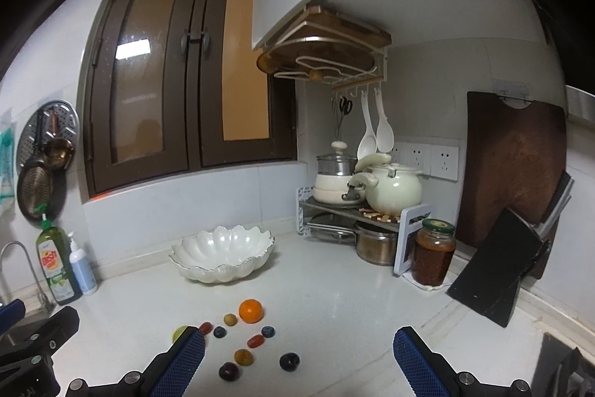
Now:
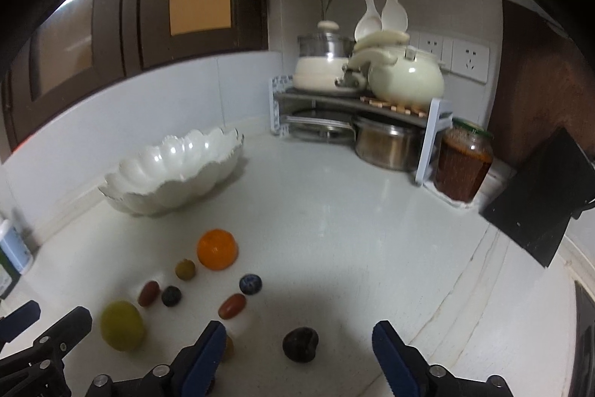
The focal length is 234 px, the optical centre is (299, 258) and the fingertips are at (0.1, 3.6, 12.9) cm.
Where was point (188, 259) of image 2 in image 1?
[232, 314]
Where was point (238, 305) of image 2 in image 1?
[259, 341]
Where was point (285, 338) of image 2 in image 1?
[281, 357]
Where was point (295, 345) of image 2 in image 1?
[285, 361]
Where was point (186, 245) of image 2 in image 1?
[232, 306]
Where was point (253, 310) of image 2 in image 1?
[267, 345]
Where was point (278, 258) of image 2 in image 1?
[288, 320]
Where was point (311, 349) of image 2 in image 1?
[294, 364]
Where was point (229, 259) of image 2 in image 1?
[258, 317]
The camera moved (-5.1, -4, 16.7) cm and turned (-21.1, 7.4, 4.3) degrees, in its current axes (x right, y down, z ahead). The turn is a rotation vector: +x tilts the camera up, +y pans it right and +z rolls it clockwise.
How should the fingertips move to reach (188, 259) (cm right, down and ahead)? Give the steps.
In image 1: (232, 314)
Lens distortion: too large to triangulate
Depth by eye ≈ 23.5 cm
Right of the camera ≈ -12.1 cm
Down from the camera ≈ 0.1 cm
From the fingertips = (right, down, depth) - fingertips = (-12.1, 0.1, 23.5) - (0.1, 3.6, 12.9) = (-12.2, -3.5, 10.6) cm
Between the fingers? no
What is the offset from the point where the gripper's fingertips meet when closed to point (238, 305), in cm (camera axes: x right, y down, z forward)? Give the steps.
In image 1: (259, 341)
Lens distortion: too large to triangulate
Depth by eye ≈ 20.4 cm
Right of the camera ≈ -5.5 cm
Down from the camera ≈ 4.3 cm
From the fingertips = (right, down, depth) - fingertips = (-5.5, 4.3, 20.4) - (0.1, 3.6, 12.9) = (-5.6, 0.7, 7.5) cm
Between the fingers? no
